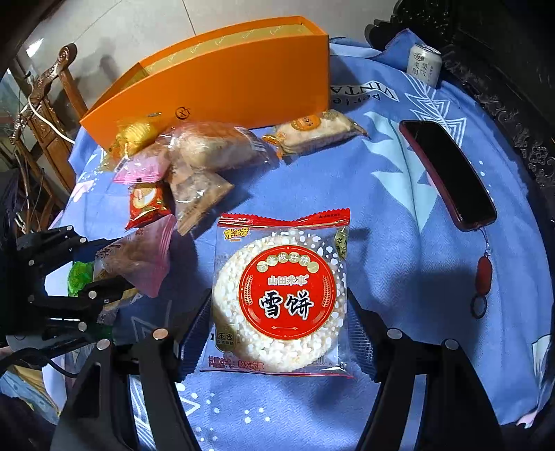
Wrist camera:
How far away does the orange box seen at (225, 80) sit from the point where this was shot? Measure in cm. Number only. 17.6
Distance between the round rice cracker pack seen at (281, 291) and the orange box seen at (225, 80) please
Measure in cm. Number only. 21.2
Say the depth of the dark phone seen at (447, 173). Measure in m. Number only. 0.175
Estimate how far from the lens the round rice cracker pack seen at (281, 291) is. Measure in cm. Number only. 10.5
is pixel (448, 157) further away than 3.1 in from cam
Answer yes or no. Yes.
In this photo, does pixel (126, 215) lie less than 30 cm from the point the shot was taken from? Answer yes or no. Yes.
